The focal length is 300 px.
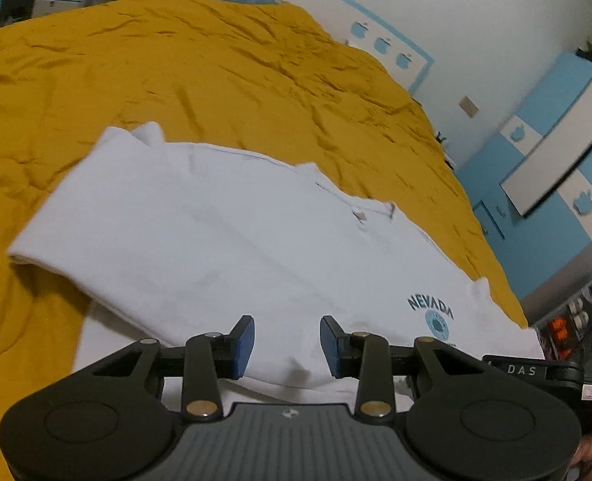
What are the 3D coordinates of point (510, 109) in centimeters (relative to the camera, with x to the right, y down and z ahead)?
(164.6, -101.8, 168.0)

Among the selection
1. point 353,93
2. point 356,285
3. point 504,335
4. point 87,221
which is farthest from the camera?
point 353,93

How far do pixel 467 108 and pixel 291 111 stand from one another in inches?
71.78

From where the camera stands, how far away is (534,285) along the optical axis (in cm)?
124.1

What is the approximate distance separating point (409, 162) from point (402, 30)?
4.209 feet

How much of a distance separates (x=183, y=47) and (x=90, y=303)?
739 mm

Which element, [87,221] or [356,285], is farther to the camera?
[356,285]

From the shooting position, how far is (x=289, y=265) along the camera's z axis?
0.291 m

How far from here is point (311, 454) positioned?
4.7 cm

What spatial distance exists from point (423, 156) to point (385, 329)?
0.916 meters

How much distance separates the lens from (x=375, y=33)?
144.5 cm

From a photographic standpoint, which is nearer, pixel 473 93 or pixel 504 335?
pixel 504 335

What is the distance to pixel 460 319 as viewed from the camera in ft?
1.314

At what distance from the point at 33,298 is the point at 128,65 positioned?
47.8 cm

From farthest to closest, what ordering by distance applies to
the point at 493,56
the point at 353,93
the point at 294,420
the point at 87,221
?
the point at 493,56 → the point at 353,93 → the point at 87,221 → the point at 294,420

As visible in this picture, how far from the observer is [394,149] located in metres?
0.842

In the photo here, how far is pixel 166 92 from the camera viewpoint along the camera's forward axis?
41.1 cm

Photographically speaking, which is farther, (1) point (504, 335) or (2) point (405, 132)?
(2) point (405, 132)

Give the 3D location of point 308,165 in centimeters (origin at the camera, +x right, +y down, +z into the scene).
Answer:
(1.9, -11.4, 44.3)

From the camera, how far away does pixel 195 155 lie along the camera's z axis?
0.324m

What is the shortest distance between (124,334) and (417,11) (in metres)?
2.096

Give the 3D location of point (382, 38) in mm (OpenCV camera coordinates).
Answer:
(539, -1242, 1464)

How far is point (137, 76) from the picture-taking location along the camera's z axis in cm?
40.3
